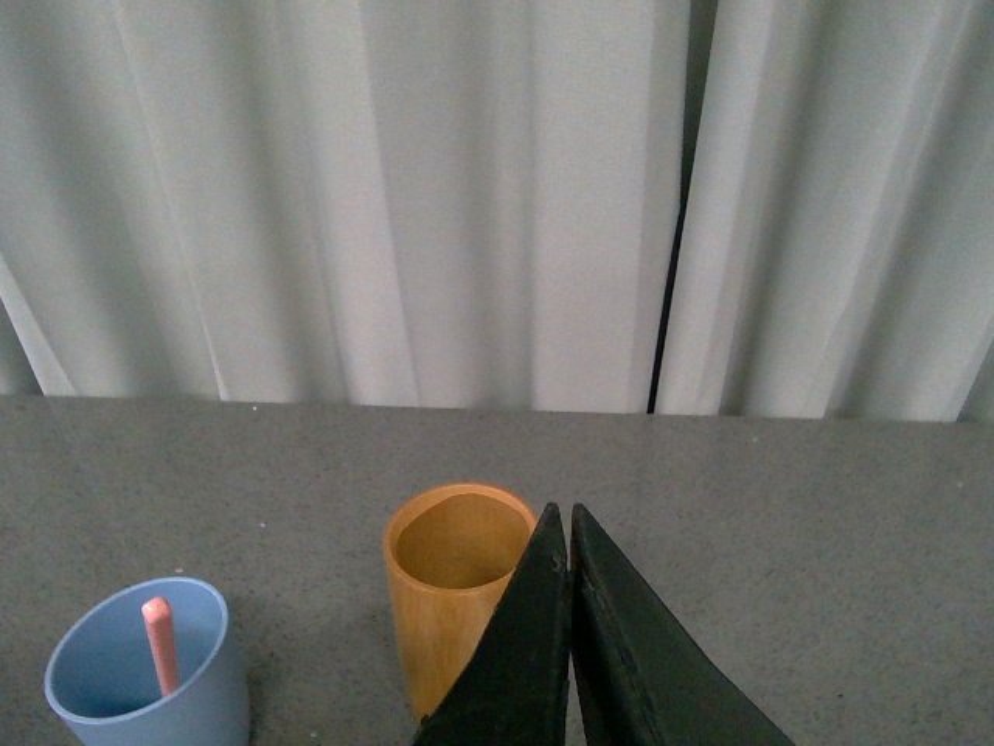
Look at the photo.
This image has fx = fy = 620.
Q1. For a student exercise: find the displacement, in the gripper frame, from the fingertips to the thin straight salmon-pink stick.
A1. I'd say 0.121 meters left, 0.098 meters down and 0.061 meters forward.

Q2. For a student exercise: find the displacement, in the gripper frame, from the fingertips to the orange-brown wood-grain cylindrical holder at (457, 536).
A2. I'd say 0.033 meters left, 0.192 meters down and 0.194 meters forward.

